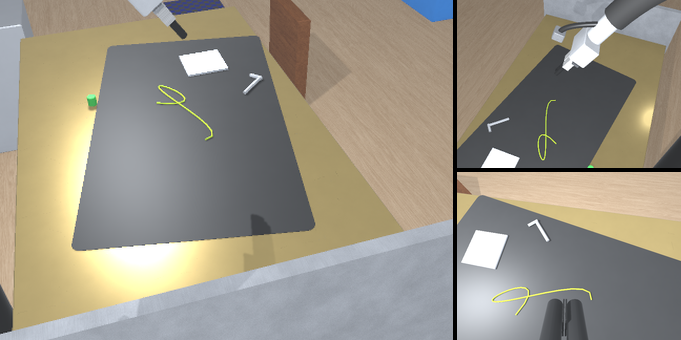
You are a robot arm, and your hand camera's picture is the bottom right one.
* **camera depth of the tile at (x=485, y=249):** 37 cm
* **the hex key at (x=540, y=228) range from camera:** 38 cm
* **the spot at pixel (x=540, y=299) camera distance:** 32 cm
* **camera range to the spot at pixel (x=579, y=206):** 153 cm
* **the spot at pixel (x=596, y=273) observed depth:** 33 cm
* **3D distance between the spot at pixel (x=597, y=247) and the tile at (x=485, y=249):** 29 cm
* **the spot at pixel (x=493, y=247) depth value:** 37 cm
